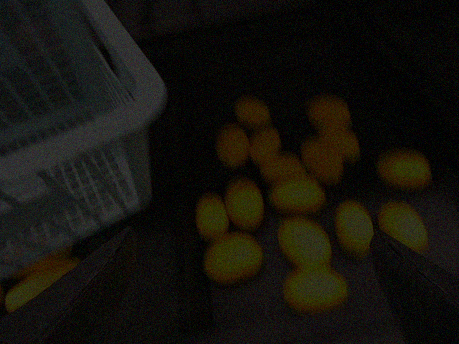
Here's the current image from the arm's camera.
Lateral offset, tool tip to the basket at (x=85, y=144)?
Left by 3.8 inches.
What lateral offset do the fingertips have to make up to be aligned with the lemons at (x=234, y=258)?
Left by 0.1 inches.
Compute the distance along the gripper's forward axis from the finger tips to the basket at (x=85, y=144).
~3.3 inches.
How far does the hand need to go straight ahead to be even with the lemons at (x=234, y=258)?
~9.0 inches.
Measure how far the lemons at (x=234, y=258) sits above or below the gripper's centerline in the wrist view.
Down by 9.8 inches.
